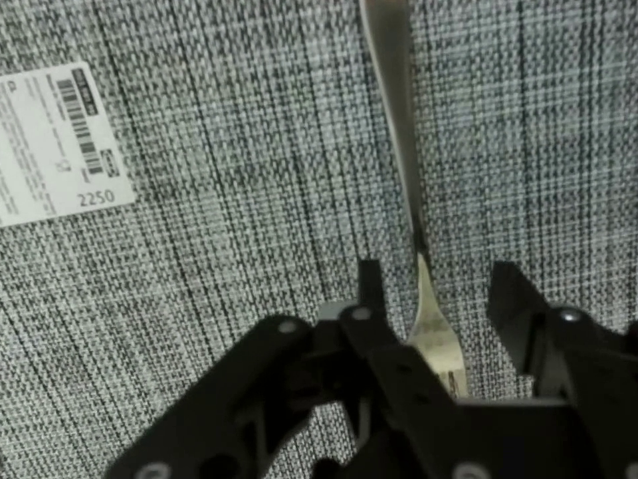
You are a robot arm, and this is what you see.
**Checking: how far is point 45,259 from point 317,174, in cm?**
approx. 9.6 centimetres

**Which sits closer to the camera, point 45,259 or point 84,35, in this frame?**
point 84,35

**How far does point 138,457 lie from the point of view of this shot, in cm?**
approx. 8.2 centimetres

**Ranking point 165,118 and point 263,310 by distance from the camera, which comes out farther?**
point 263,310

**Find the distance between point 317,174 and the camera. Give it in cm.**
approx. 15.8 centimetres

